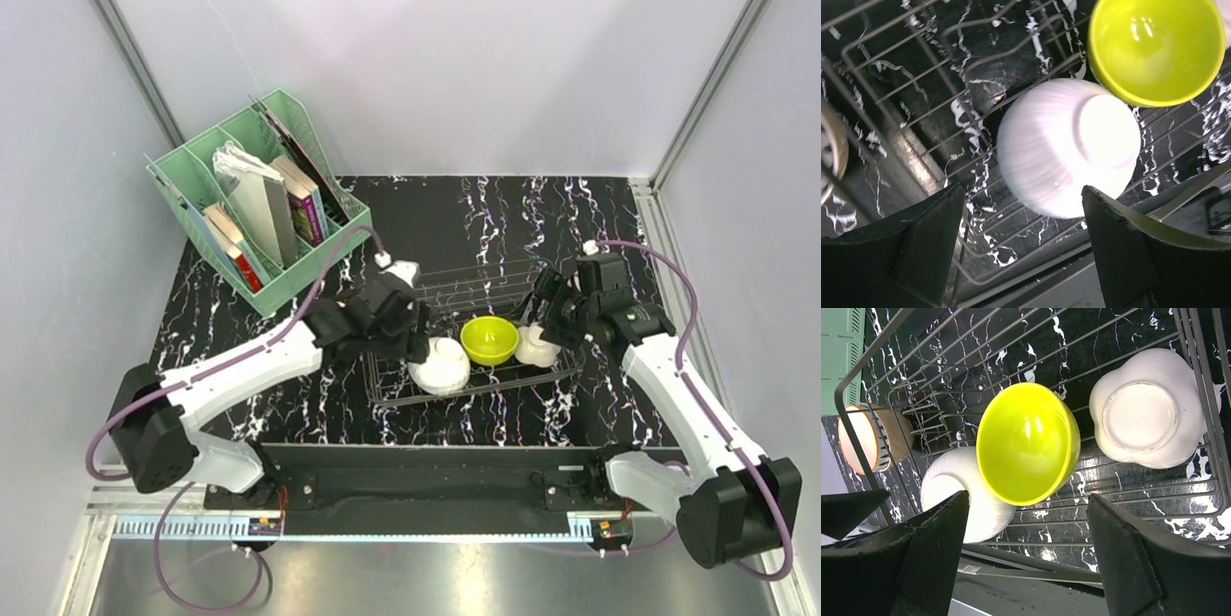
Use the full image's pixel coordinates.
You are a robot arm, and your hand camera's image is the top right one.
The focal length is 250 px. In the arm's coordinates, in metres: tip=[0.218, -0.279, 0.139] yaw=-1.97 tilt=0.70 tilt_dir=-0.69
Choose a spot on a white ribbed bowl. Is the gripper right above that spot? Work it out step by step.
White ribbed bowl: at (1067, 144)
Spot straight below the gripper: (1014, 175)
Gap right in the picture ≈ 0.030 m
Gap up in the picture ≈ 0.024 m
Picture right, in the arm's axes = (cos(yaw), sin(yaw)) = (cos(-1.97), sin(-1.97)) = (-0.389, -0.921)
Picture up, in the arm's axes = (-sin(yaw), cos(yaw)) = (0.921, -0.389)
Move = gap right · picture right + gap up · picture up = 0.030 · (-0.389, -0.921) + 0.024 · (0.921, -0.389) = (0.010, -0.037) m
Target = tip + move = (0.218, -0.279) + (0.010, -0.037) = (0.228, -0.316) m
Distance to move = √(0.010² + (-0.037)²) = 0.038 m
Lined up (within 0.02 m)? 0.038 ≥ 0.02, so no
